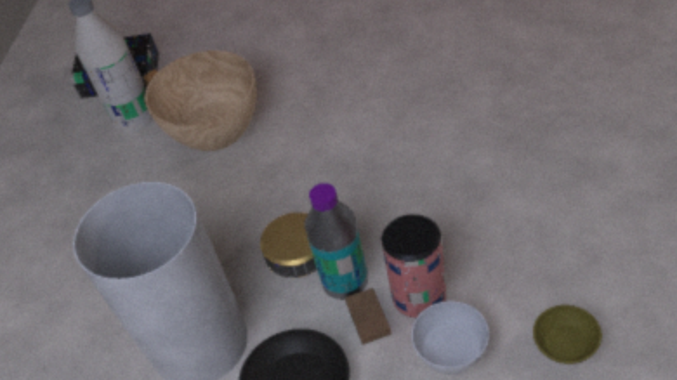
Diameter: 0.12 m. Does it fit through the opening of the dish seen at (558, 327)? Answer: Nope
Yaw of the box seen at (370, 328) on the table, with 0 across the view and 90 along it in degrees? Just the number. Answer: 73
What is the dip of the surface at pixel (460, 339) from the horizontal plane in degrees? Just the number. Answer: 0
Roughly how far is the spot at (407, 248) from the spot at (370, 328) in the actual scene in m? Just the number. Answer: 0.12
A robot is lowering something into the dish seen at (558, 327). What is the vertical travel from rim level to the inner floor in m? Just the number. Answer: 0.02
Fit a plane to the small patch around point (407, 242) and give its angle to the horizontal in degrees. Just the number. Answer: 0
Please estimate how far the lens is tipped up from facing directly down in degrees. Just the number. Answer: 42
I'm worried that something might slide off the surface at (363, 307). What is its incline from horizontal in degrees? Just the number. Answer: 0
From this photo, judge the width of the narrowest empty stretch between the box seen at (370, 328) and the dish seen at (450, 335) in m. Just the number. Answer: 0.03
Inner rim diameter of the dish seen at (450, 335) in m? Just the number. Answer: 0.08
